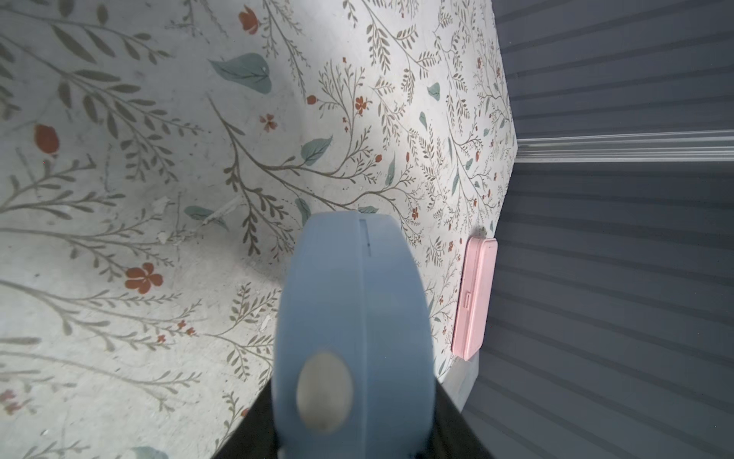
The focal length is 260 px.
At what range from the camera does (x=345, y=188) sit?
0.217 metres

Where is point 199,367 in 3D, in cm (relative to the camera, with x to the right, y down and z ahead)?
(-9.2, 7.8, 15.1)

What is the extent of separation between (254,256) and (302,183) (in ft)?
0.189

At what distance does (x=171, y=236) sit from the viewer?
0.435 ft

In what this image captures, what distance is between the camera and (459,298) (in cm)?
45.5

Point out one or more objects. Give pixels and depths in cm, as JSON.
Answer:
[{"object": "alarm", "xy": [353, 318], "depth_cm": 6.8}]

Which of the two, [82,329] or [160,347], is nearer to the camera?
[82,329]

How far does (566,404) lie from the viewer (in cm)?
43.8

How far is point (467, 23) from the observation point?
0.333 meters

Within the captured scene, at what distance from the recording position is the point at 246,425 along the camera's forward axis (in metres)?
0.064

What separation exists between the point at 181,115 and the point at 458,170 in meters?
0.350

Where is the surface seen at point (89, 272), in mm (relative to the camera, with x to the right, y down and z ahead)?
(-116, 19, 112)

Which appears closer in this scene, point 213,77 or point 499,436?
point 213,77

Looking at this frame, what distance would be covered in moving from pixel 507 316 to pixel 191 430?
1.871 feet

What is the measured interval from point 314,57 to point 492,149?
0.413 metres

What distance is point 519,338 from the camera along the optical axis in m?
0.510

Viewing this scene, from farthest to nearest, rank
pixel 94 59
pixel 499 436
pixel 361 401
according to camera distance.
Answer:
pixel 499 436, pixel 94 59, pixel 361 401

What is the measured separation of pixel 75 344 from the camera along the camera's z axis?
0.112 m
